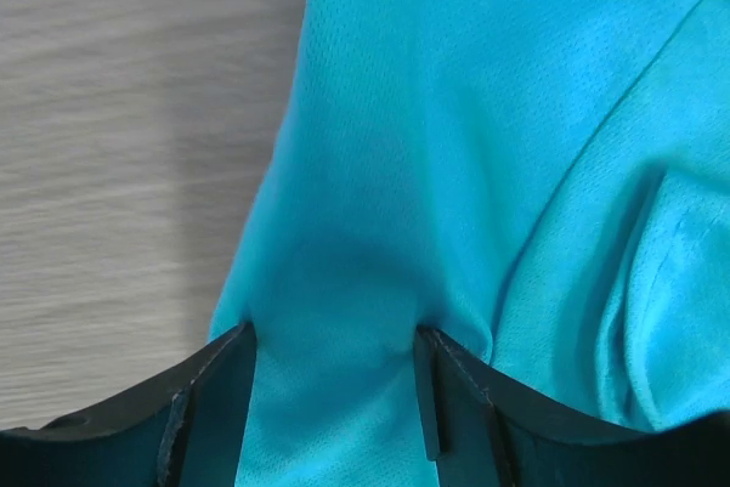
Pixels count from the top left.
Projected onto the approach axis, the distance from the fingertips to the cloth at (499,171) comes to 3.8 cm.
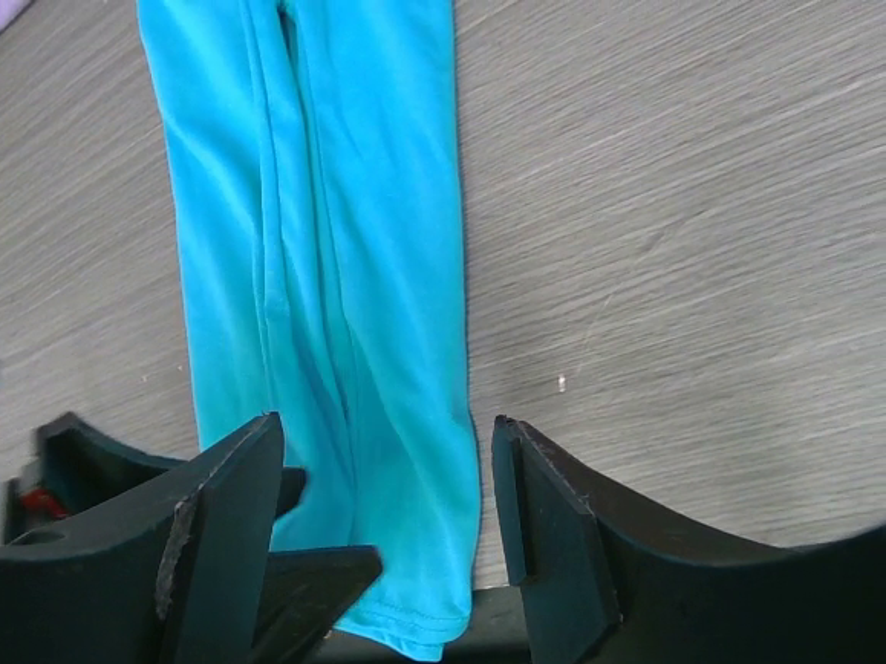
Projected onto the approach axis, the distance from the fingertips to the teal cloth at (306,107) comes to 25.3 cm.
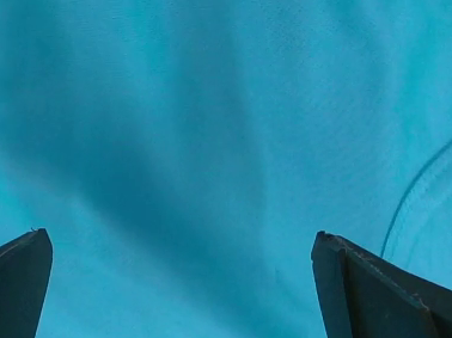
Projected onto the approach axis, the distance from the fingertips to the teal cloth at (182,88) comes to 6.8 cm.
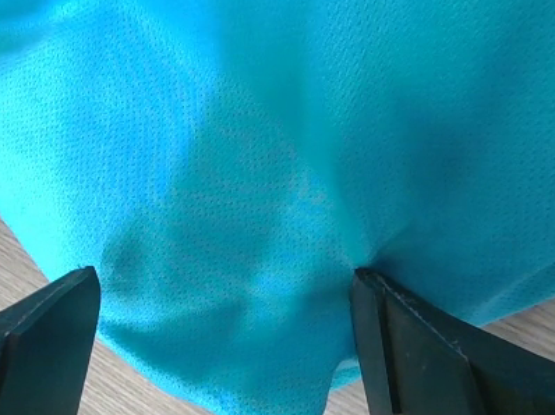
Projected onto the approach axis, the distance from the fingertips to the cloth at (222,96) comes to 2.8 cm.
